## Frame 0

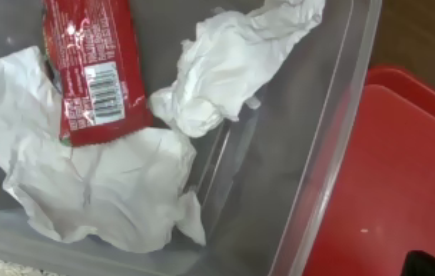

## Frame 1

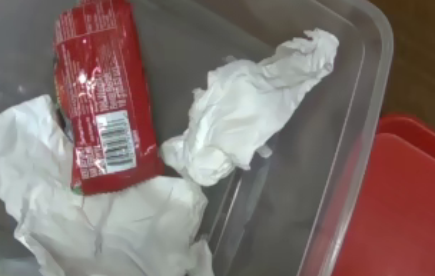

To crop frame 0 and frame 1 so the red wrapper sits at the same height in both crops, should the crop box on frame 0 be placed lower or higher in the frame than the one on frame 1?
higher

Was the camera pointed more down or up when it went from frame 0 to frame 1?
up

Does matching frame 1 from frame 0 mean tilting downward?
no

